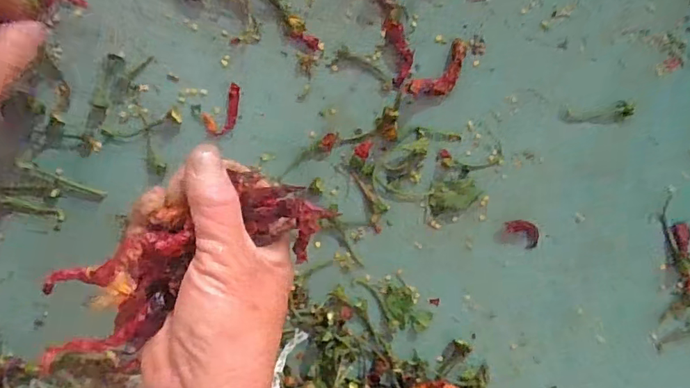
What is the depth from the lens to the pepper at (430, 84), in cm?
33.3
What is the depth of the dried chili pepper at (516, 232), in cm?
33.7
